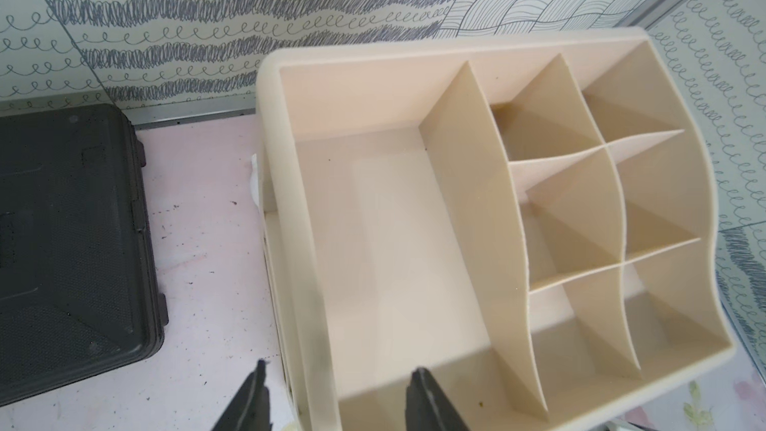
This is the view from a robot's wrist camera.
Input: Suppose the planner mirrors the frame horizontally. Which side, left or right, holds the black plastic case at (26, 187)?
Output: right
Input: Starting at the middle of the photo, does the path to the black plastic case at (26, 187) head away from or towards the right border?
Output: away from
